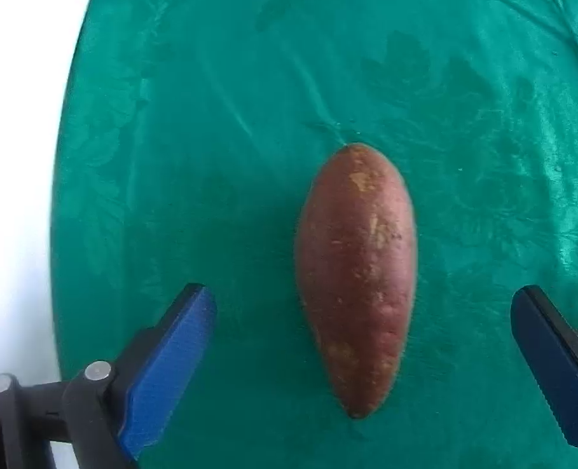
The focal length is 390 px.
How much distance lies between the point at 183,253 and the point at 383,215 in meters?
0.081

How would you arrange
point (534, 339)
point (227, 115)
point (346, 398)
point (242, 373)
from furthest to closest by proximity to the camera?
point (227, 115) > point (242, 373) > point (346, 398) > point (534, 339)

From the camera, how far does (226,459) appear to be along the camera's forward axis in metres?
0.133

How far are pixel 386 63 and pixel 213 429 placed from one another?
0.565 feet

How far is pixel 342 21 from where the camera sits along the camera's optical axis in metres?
0.170

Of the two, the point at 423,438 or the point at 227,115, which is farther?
the point at 227,115

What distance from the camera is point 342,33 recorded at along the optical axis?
0.554 feet

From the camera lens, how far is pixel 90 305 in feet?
0.487

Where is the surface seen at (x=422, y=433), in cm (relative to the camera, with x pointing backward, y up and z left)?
(-12.9, -7.7, -4.6)

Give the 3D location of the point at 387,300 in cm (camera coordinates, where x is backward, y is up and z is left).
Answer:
(-10.9, -1.9, -2.8)

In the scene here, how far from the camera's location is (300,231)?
12.2 centimetres

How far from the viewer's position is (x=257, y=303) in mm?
145

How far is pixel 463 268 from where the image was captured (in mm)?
142

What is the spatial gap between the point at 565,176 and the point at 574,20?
4.57 inches

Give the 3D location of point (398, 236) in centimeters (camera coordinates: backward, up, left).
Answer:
(-11.1, -0.1, -3.2)

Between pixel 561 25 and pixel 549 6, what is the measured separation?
0.017m

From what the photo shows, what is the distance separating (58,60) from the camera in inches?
6.49

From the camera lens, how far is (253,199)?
0.153 m

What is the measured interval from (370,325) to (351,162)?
5.0cm

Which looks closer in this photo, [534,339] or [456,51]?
[534,339]

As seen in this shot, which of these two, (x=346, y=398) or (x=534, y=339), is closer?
(x=534, y=339)

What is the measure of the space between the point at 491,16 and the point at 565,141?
82 mm

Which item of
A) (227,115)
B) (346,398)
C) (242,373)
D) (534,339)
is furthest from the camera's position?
(227,115)
